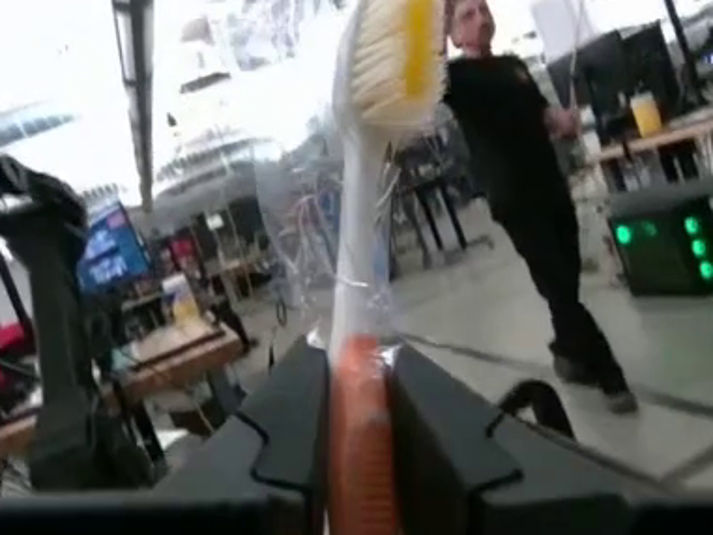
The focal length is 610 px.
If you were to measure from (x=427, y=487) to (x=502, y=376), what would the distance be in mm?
3081

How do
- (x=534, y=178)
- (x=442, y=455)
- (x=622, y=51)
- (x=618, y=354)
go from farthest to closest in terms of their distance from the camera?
(x=622, y=51) > (x=618, y=354) > (x=534, y=178) > (x=442, y=455)

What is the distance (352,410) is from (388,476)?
0.010 metres

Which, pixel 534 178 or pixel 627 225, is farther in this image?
pixel 627 225

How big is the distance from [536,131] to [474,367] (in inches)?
57.97

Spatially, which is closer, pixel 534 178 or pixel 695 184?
pixel 534 178

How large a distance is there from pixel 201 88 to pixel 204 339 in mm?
3750

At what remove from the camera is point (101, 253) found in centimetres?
316.1

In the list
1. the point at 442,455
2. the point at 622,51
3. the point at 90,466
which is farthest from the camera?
the point at 622,51

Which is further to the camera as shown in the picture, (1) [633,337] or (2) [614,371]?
(1) [633,337]

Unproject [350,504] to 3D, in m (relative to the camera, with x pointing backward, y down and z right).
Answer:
(-0.084, 0.033, -0.001)

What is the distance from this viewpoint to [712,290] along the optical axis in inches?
122.47

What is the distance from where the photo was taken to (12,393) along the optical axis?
1948 mm

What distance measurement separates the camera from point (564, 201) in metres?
2.291

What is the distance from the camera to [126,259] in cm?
314.7

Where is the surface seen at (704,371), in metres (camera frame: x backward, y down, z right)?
(-2.415, 0.390, 1.301)

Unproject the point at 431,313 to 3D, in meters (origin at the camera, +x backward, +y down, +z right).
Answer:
(-4.660, 0.343, 0.550)

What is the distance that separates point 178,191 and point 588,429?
3894 millimetres

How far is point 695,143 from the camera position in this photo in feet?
11.005

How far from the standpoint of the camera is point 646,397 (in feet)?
7.803

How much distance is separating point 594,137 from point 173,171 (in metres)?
3.257

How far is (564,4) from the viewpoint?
14.612ft

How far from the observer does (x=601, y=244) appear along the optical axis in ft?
14.887
